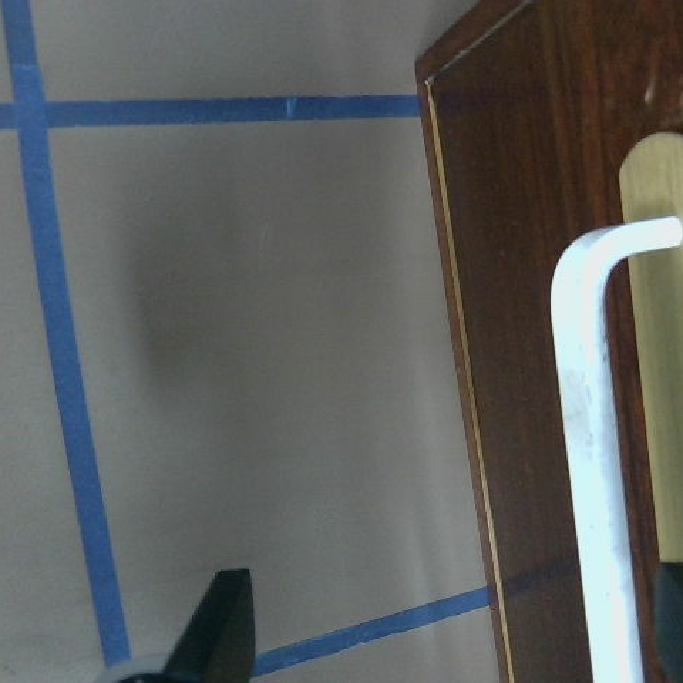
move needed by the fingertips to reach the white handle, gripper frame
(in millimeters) right: 31, then up: 76, then forward: 3
